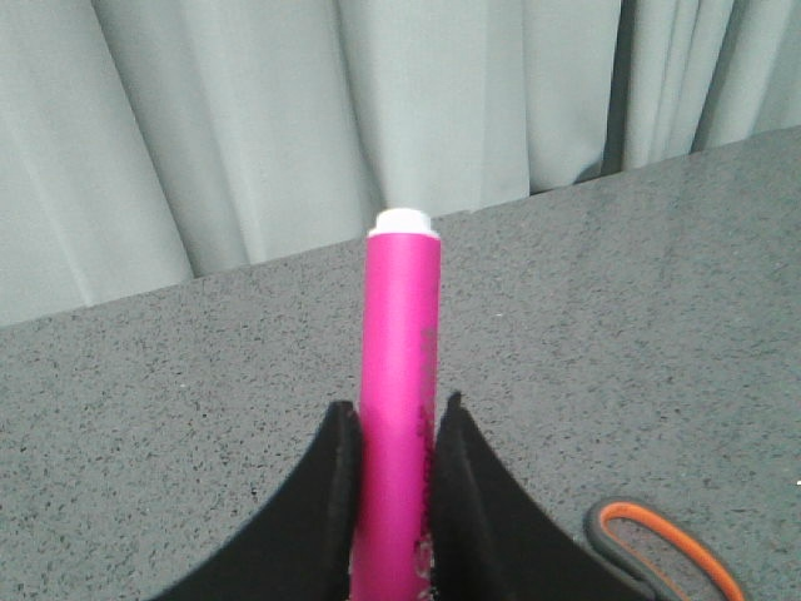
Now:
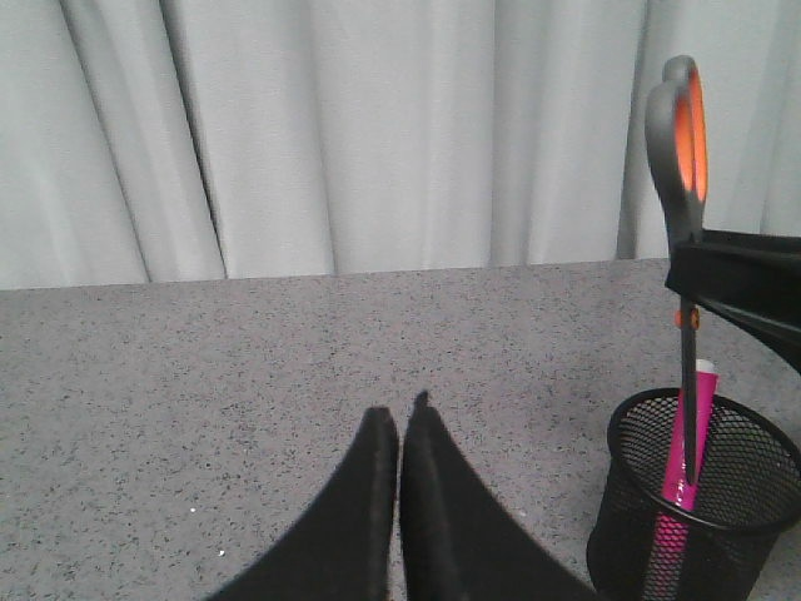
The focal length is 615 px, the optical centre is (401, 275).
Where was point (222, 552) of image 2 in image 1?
out of view
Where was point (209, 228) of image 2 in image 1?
out of view
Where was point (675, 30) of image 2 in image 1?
out of view
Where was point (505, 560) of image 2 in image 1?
on the gripper
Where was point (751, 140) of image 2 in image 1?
[494, 52]
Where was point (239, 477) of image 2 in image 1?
out of view
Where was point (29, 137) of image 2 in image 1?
out of view
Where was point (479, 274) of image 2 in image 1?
[170, 298]
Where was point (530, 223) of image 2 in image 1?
[232, 209]
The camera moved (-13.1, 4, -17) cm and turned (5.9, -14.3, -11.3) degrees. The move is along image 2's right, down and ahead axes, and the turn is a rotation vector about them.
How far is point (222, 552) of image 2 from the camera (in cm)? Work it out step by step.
Same point in image 1: out of view, so can't triangulate
Estimated depth ≈ 35.4 cm
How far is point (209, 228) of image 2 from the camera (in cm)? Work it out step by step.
Same point in image 1: out of view, so can't triangulate
Estimated depth ≈ 57.4 cm
